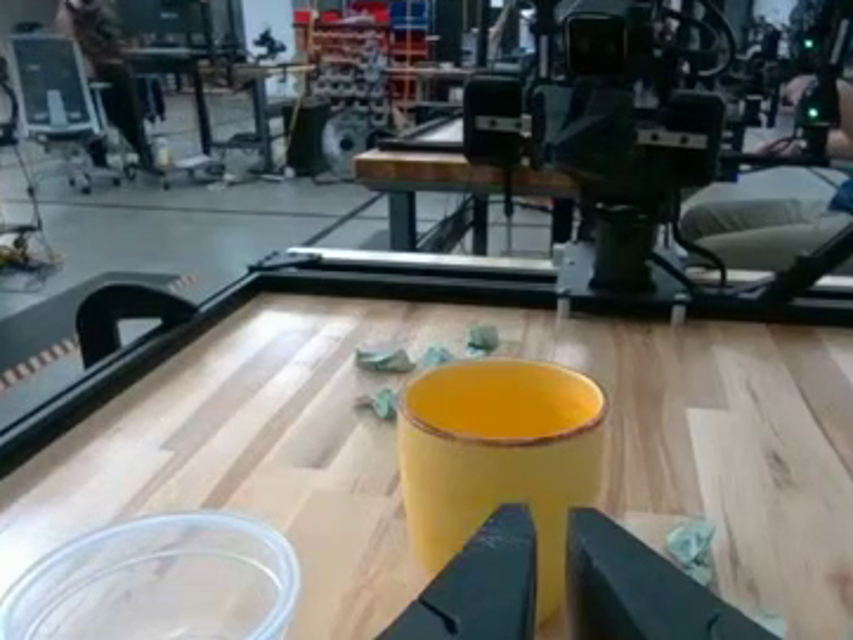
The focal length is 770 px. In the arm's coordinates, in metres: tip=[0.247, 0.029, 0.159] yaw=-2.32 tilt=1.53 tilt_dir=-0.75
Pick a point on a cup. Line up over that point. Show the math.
Cup: pixel (499, 456)
Where the gripper would land: below the picture
Error right in the picture ≈ -0.006 m
Error up in the picture ≈ 0.157 m
Picture right, in the arm's axes = (cos(yaw), sin(yaw)) = (cos(-2.32), sin(-2.32)) = (-0.681, -0.732)
Picture up, in the arm's axes = (-sin(yaw), cos(yaw)) = (0.732, -0.681)
Move = error right × picture right + error up × picture up = -0.006 × (-0.681, -0.732) + 0.157 × (0.732, -0.681) = (0.119, -0.103) m
New position = tip + move = (0.247, 0.029) + (0.119, -0.103) = (0.366, -0.074) m
Distance to move = √(0.119² + (-0.103)²) = 0.157 m
Lined up before moving (within 0.02 m)? 0.157 ≥ 0.02, so no
